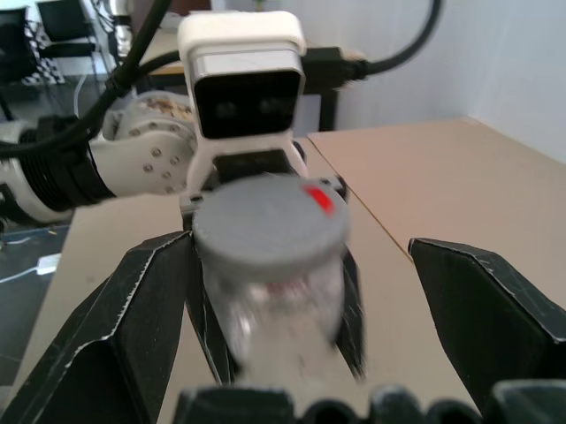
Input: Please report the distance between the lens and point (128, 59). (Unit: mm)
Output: 139 millimetres
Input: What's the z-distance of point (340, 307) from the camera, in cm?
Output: 11.3 centimetres
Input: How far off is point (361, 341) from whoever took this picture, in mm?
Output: 116 millimetres
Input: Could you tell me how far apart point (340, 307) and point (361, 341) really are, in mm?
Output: 14 millimetres
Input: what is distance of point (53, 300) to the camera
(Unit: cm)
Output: 34.5 centimetres
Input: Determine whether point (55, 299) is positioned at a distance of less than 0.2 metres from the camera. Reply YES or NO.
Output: NO
